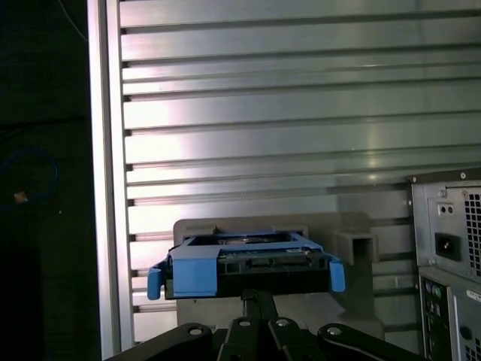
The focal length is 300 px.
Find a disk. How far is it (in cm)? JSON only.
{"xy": [249, 264], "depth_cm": 18.1}
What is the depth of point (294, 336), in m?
0.096
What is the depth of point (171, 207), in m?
0.335
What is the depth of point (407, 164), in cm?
33.9
